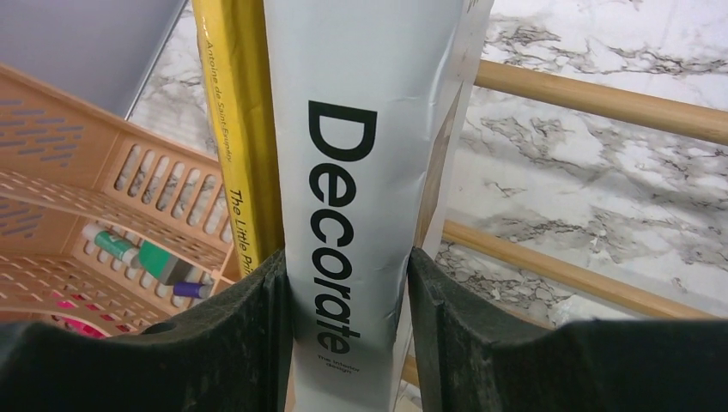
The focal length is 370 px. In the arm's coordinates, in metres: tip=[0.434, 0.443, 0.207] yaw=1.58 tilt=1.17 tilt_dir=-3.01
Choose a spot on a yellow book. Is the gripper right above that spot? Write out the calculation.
Yellow book: at (231, 21)
Where the gripper would land: (353, 255)
Error right in the picture ≈ -0.009 m
Error up in the picture ≈ 0.050 m
Picture right, in the arm's axes = (cos(yaw), sin(yaw)) = (cos(1.58), sin(1.58)) = (-0.009, 1.000)
Picture up, in the arm's axes = (-sin(yaw), cos(yaw)) = (-1.000, -0.009)
Move = error right · picture right + error up · picture up = -0.009 · (-0.009, 1.000) + 0.050 · (-1.000, -0.009) = (-0.050, -0.009) m
New position = tip + move = (0.434, 0.443) + (-0.050, -0.009) = (0.384, 0.434) m
Distance to move = √((-0.050)² + (-0.009)²) = 0.051 m
Lined up (within 0.02 m)? 0.051 ≥ 0.02, so no
